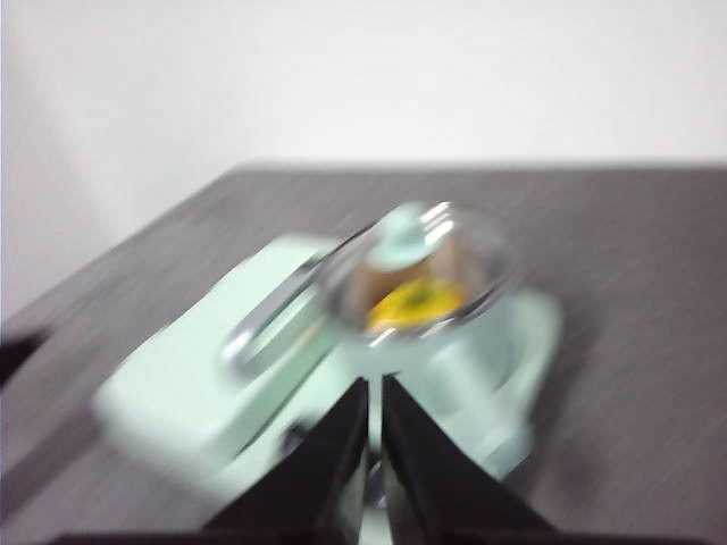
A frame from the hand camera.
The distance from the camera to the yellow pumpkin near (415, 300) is 42.8 centimeters.
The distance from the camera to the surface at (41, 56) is 124.2 centimeters.
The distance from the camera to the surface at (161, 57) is 108.1 centimeters.
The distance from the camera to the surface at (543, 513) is 36.5 centimeters.
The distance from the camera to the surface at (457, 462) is 8.2 centimeters.
